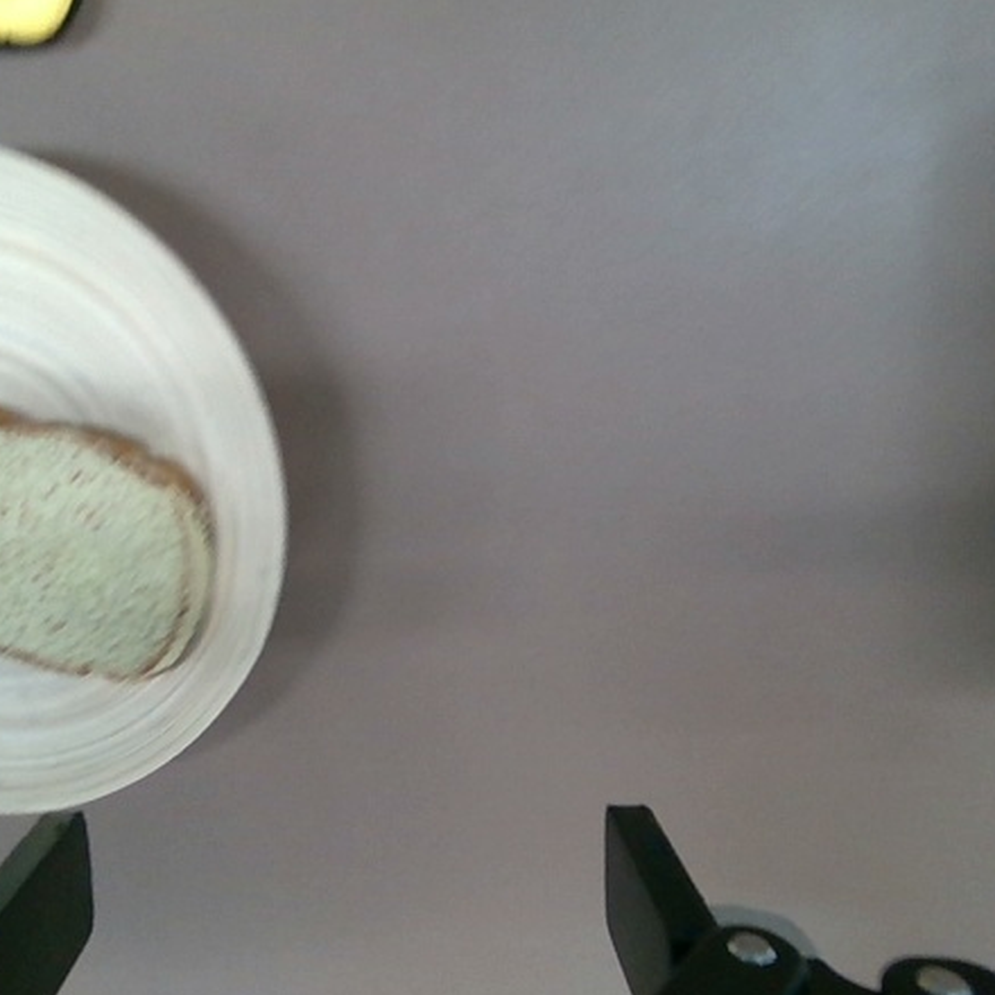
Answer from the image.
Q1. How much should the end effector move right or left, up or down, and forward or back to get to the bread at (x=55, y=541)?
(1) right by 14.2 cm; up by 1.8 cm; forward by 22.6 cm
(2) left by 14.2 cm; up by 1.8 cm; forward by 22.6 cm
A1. 2

